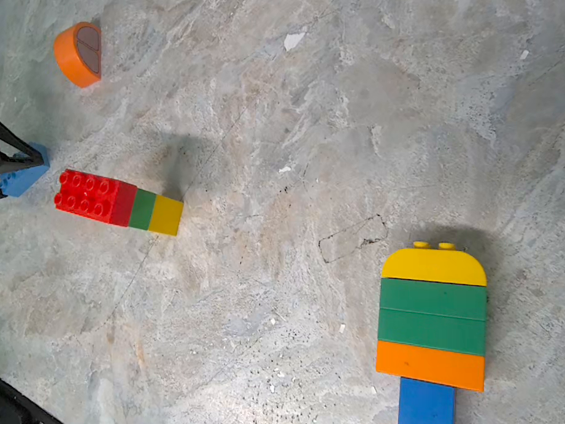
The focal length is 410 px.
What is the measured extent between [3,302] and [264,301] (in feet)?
1.14

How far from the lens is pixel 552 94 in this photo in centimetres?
28.8

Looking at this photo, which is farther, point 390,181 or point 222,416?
point 222,416

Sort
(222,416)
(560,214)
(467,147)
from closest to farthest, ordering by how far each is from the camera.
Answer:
(560,214) < (467,147) < (222,416)

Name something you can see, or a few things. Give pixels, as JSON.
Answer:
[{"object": "blue brick", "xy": [21, 179]}]

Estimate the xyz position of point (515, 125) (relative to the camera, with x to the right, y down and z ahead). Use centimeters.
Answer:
(16.2, -5.6, 29.5)

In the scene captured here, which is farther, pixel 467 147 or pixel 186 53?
pixel 186 53

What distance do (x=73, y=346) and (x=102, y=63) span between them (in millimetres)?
302

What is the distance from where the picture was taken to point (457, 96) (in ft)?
1.03

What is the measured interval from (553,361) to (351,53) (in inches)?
10.10

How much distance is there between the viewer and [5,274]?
494 millimetres

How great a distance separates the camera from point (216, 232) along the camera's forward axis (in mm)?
380

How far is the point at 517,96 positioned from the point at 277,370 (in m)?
0.26

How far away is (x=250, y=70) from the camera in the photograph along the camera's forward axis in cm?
39.6

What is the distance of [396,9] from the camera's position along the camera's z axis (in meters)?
0.35

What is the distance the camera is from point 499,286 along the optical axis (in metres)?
0.28

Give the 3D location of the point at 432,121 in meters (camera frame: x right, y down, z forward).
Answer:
(0.113, -0.063, 0.318)

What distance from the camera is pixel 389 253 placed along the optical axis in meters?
0.31
